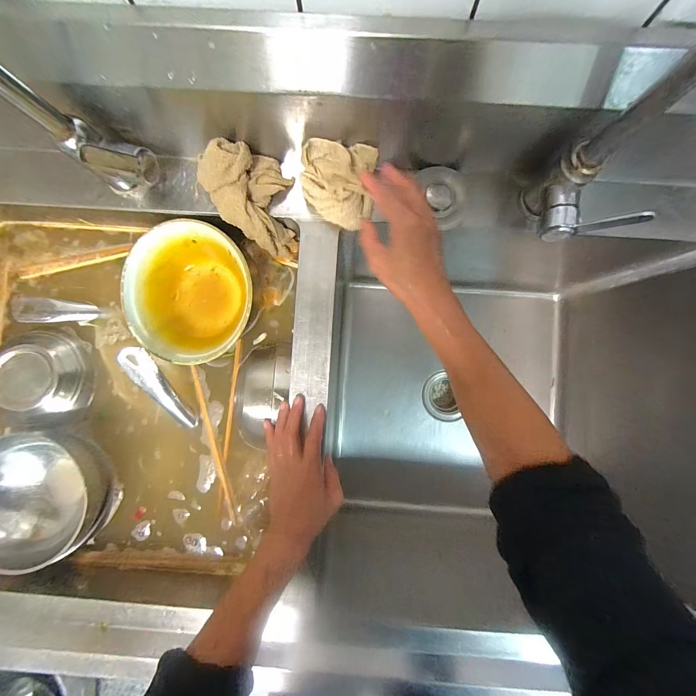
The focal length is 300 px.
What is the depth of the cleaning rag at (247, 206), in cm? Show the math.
Opposite edges: (197, 166), (297, 242)
Real size: about 17.0 cm
Apparent size = sqrt((297 - 197)^2 + (242 - 166)^2) = 126 px
Distance from the camera = focal length * real size / apparent size = 300 * 17.0 / 126 = 40.5 cm
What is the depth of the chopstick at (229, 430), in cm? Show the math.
Opposite edges: (239, 340), (232, 521)
Real size: about 27.4 cm
Apparent size = sqrt((239 - 232)^2 + (521 - 340)^2) = 181 px
Distance from the camera = focal length * real size / apparent size = 300 * 27.4 / 181 = 45.4 cm
